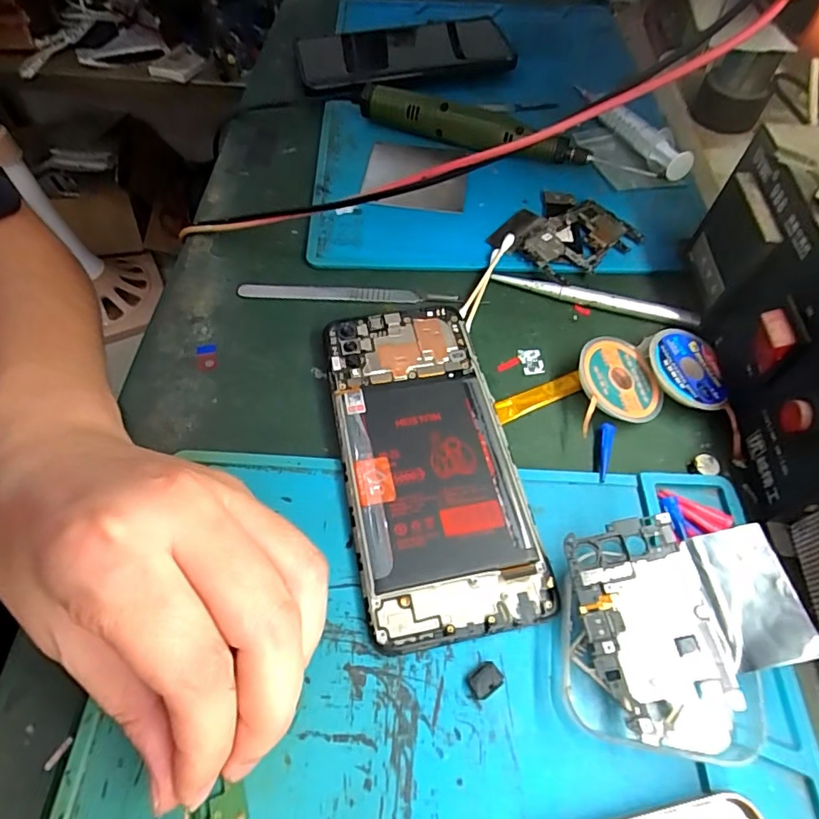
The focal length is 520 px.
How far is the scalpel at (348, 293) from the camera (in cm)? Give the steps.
Edges: (236, 291), (459, 299)
Physical size parallel to the image plane ≈ 12.3 cm
Size in the image = √((459 - 236)² + (299 - 291)²) = 223 px
Depth = focal length × physical size / size in the image = 520 × 12.3 / 223 = 28.7 cm
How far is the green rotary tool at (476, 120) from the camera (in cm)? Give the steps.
Edges: (361, 102), (591, 155)
Physical size parallel to the image plane ≈ 16.0 cm
Size in the image = √((591 - 361)² + (155 - 102)²) = 236 px
Depth = focal length × physical size / size in the image = 520 × 16.0 / 236 = 35.3 cm
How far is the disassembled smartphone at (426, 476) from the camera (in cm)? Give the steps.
Edges: (403, 309), (468, 638)
Physical size parallel to the image plane ≈ 14.9 cm
Size in the image = √((468 - 403)² + (638 - 309)²) = 335 px
Depth = focal length × physical size / size in the image = 520 × 14.9 / 335 = 23.1 cm
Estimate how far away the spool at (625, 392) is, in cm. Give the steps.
Edges: (586, 343), (586, 434)
Physical size parallel to the image plane ≈ 4.4 cm
Size in the image = 434 - 343 = 91 px
Depth = focal length × physical size / size in the image = 520 × 4.4 / 91 = 25.1 cm
